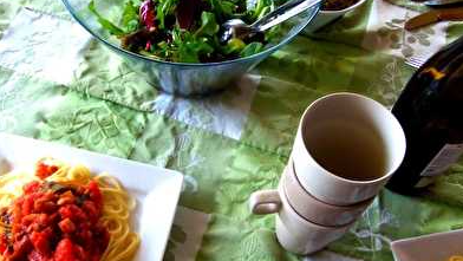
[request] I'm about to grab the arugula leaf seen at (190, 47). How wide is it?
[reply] 29mm
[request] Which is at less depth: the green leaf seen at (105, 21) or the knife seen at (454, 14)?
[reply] the green leaf
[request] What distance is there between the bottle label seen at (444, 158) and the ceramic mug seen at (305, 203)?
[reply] 175mm
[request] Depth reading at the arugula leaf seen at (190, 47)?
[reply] 866mm
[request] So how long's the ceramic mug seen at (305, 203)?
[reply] 100mm
